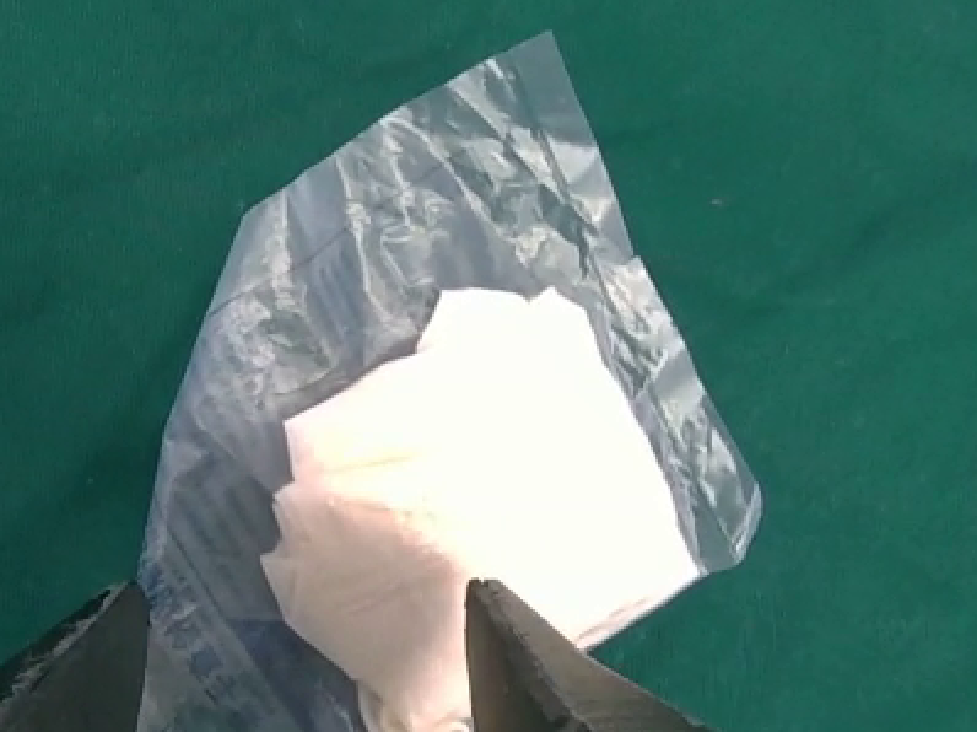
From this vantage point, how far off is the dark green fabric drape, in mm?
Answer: Close to 179 mm.
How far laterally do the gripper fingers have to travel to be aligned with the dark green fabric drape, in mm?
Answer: Just about 101 mm to the right.
